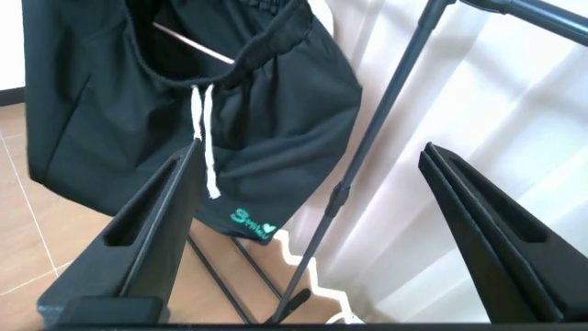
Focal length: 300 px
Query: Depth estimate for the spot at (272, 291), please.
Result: 1.225 metres.
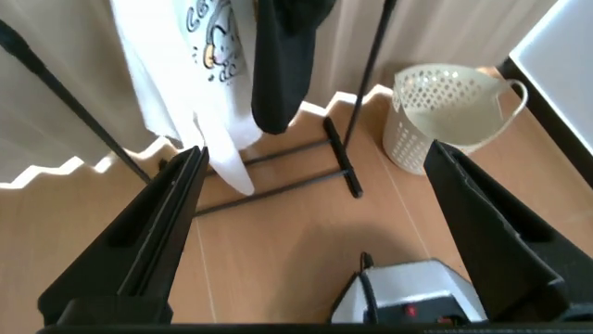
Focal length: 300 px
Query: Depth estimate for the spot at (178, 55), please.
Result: 0.435 metres.
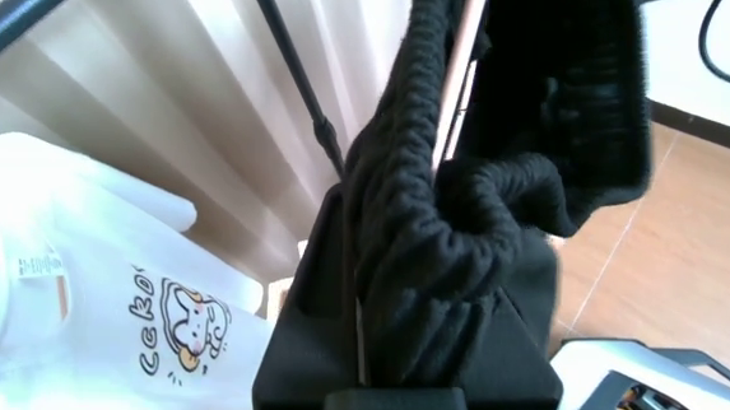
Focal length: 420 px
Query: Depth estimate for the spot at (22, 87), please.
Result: 0.532 metres.
